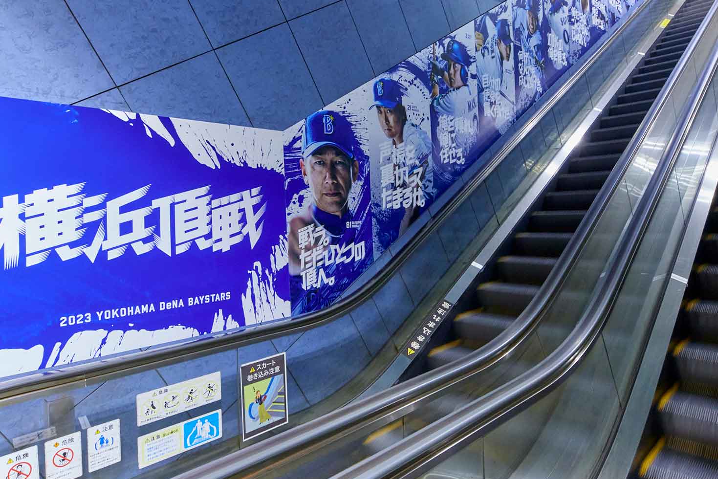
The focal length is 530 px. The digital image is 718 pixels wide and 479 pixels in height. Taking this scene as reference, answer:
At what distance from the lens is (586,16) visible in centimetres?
753

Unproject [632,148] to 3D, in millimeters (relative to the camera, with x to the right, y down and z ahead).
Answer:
(1791, -599, 3400)

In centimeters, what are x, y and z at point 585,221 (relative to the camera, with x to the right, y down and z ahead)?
(135, -11, 312)

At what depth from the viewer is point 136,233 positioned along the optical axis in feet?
10.1

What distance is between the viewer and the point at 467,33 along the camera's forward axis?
536 cm

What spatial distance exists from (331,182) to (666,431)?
2.75m

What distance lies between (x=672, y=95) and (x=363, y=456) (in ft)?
11.8

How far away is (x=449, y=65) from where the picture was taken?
16.9 ft

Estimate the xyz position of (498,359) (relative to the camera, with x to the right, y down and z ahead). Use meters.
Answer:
(0.64, 0.54, 2.44)

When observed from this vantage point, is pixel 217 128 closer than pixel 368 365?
Yes

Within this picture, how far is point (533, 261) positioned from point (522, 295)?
0.41m

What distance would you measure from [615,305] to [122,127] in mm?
2766

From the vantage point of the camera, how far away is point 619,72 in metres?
6.76

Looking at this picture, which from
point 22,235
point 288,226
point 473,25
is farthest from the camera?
point 473,25

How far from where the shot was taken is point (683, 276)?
9.21 feet

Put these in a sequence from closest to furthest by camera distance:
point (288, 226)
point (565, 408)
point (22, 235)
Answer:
point (565, 408), point (22, 235), point (288, 226)

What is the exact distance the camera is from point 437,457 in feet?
4.95

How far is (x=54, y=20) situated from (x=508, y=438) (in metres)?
3.01

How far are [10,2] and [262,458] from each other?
2580 millimetres

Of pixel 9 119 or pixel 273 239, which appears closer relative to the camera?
pixel 9 119

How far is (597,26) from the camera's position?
7.83 m

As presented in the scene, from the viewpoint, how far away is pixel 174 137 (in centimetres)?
329

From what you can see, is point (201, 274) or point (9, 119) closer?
point (9, 119)
